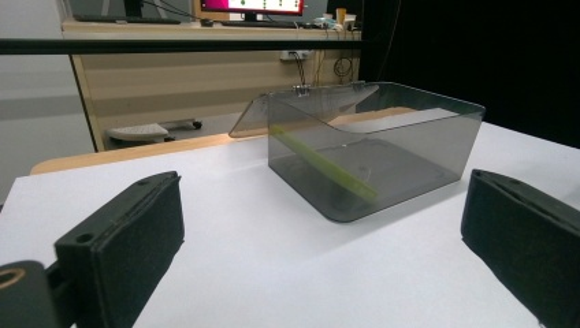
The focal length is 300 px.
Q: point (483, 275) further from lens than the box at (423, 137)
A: No
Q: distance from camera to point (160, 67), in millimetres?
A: 1303 millimetres
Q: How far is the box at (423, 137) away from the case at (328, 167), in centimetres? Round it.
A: 11 centimetres
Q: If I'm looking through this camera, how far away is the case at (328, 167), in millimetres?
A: 285 millimetres
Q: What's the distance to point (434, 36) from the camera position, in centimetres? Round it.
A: 138 centimetres
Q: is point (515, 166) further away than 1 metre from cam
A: No
